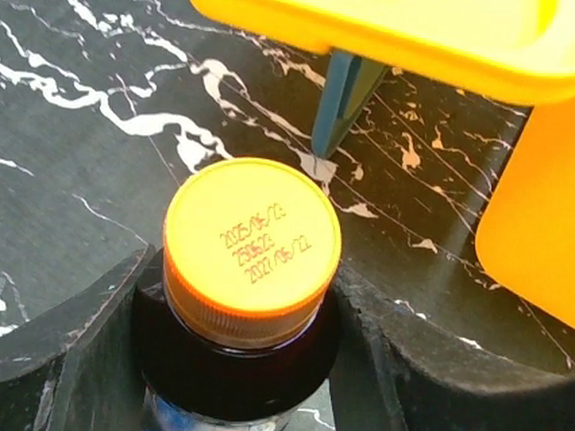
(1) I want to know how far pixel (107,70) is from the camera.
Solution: 0.266 m
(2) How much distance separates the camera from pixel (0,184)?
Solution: 0.231 m
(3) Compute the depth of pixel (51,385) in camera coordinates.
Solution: 0.075 m
